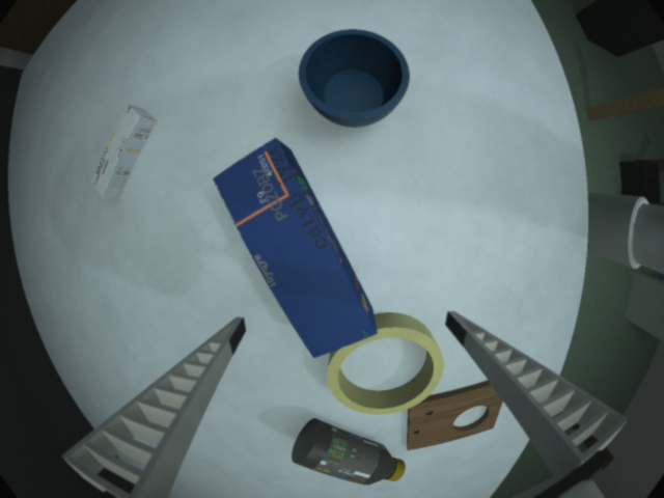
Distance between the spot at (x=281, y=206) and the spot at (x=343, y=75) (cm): 10.5
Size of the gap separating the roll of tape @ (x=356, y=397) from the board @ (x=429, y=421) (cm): 1.4
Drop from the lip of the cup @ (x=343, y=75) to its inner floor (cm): 3.7
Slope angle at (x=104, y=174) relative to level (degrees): 1
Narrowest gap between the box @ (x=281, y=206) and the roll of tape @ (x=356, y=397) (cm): 0.4
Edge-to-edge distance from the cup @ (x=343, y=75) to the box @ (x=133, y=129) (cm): 14.2
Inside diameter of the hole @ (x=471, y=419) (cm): 4.4
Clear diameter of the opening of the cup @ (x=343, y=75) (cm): 5.4
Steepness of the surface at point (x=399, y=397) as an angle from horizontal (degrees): 90
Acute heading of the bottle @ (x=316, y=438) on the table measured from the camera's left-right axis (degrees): 33
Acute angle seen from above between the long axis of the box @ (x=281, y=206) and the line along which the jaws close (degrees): 63
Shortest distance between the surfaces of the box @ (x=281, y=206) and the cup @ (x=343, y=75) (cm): 2.8
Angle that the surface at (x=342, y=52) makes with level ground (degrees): 81
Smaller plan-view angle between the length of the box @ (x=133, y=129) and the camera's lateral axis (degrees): 50
